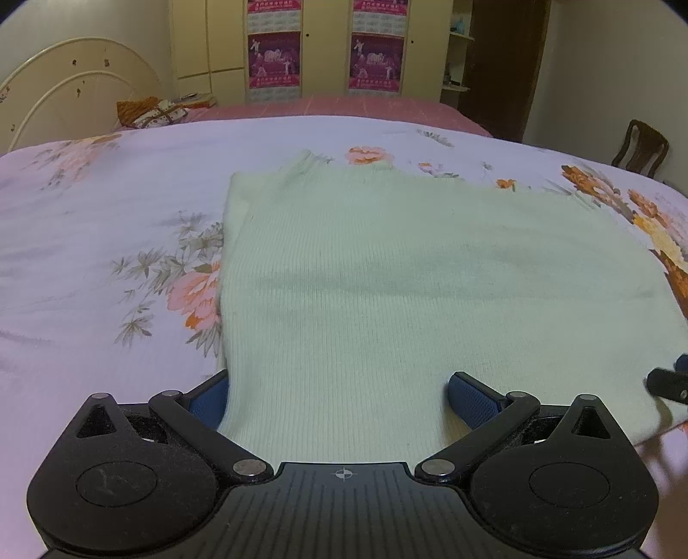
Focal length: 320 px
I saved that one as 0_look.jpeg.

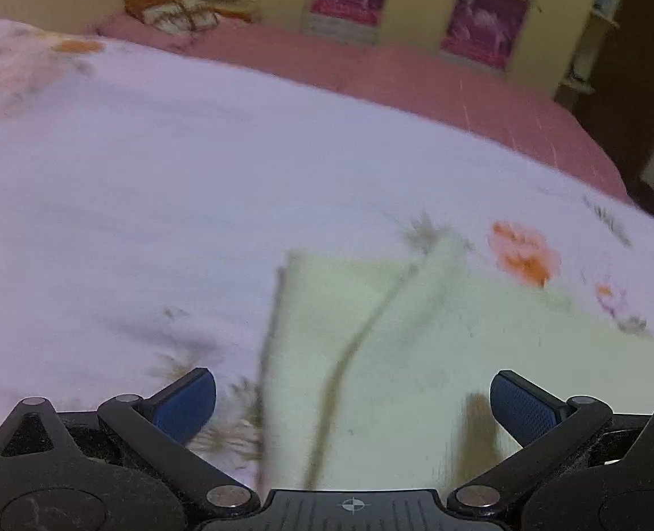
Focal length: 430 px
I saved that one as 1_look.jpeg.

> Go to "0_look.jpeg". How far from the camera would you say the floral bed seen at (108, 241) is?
Roughly 20.6 centimeters.
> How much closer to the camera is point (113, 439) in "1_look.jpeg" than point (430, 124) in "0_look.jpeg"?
119.7 centimeters.
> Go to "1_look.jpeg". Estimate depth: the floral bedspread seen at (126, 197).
Roughly 19.1 centimeters.
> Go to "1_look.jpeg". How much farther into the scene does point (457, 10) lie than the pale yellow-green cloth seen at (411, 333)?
Roughly 172.6 centimeters.
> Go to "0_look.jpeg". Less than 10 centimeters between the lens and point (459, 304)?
No.
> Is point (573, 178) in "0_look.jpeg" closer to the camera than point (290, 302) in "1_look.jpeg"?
No.
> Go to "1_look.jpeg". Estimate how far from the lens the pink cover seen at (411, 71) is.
Roughly 137.7 centimeters.
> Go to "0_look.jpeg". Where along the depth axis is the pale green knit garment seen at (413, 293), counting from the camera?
Roughly 18.3 centimeters.
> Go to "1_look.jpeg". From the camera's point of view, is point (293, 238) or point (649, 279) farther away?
Point (649, 279).
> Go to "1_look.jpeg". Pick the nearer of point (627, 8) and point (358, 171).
Point (358, 171).
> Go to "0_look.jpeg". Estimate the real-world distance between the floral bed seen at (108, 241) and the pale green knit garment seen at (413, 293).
Roughly 23.9 centimeters.
